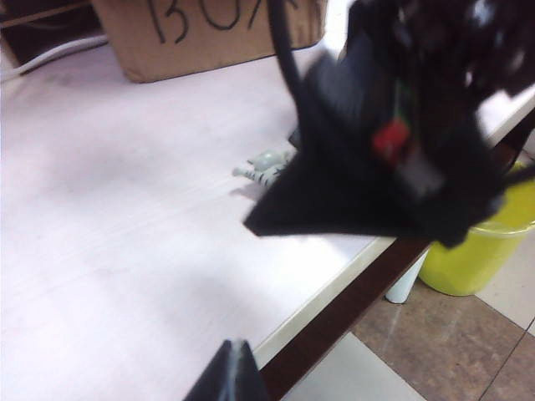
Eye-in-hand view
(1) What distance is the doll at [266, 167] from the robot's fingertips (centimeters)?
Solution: I estimate 14.7 centimeters.
